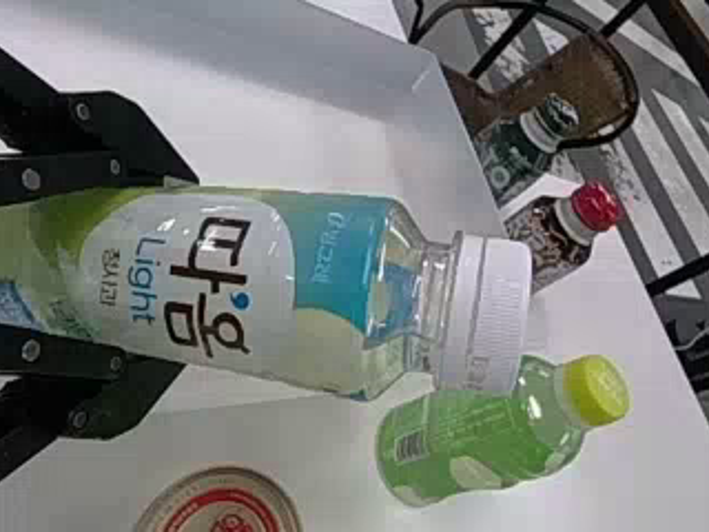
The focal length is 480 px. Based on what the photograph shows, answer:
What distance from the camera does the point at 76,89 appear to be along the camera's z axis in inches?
12.64

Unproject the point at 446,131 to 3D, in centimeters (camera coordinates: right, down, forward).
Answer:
(7.7, -11.1, 39.2)

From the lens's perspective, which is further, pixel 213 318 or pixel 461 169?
pixel 461 169

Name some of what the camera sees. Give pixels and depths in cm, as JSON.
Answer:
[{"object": "bottle", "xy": [335, 300], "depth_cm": 10.5}]

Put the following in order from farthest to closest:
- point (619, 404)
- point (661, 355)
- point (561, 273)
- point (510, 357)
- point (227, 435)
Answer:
point (661, 355), point (561, 273), point (227, 435), point (619, 404), point (510, 357)

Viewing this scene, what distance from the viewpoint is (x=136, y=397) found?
136 millimetres

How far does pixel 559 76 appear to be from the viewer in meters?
1.403

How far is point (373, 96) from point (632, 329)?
1.280 ft

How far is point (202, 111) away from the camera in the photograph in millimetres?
365

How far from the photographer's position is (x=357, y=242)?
10.7 centimetres

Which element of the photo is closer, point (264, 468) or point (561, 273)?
point (264, 468)

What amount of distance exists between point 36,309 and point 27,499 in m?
0.127

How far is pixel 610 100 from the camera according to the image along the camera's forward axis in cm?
129.1

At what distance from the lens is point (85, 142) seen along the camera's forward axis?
124mm

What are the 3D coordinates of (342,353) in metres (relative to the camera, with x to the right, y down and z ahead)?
(-0.002, 0.020, 0.108)

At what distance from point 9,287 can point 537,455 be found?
0.681 feet

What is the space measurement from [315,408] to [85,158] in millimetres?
216

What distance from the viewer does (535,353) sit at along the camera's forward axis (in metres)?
0.423
